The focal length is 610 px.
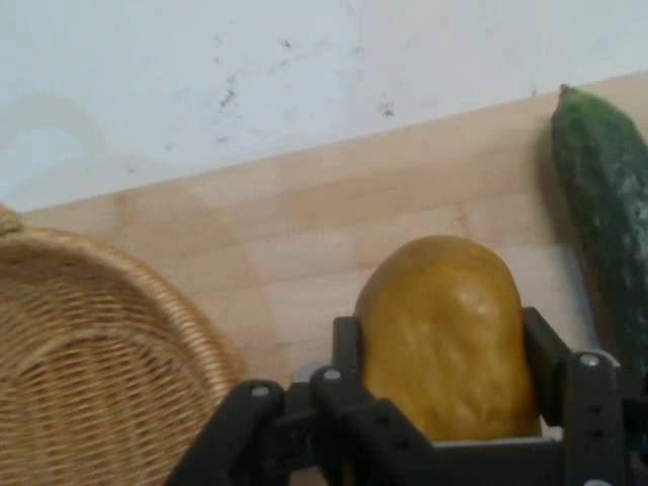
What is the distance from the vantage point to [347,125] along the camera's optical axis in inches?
13.22

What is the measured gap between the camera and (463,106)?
31.7cm

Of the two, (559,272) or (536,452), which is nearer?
(536,452)

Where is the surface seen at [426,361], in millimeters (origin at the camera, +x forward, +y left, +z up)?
(161, -27, -31)

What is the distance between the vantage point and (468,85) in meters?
0.318

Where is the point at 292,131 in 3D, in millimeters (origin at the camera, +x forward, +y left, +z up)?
(346, 18, 63)

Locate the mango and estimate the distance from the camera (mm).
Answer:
(446,334), 163 mm

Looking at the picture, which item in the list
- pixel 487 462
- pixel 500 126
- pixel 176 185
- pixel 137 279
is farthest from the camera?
pixel 176 185

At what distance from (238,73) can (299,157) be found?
2.74 inches

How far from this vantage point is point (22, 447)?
1.137ft

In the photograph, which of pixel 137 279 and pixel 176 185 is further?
pixel 176 185

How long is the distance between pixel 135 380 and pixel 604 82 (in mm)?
283

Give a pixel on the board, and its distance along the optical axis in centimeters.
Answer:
(303,243), 32.8 centimeters

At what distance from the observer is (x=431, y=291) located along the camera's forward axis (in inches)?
6.67

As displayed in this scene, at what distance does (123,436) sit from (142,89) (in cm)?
20.8

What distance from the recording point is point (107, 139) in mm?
387

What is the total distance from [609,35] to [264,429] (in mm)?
269

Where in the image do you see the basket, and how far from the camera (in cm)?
(92, 354), 34.2 cm

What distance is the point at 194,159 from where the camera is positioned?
1.192 feet

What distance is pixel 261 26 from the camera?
0.366 metres

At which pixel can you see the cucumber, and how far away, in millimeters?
(608, 222), 245 millimeters
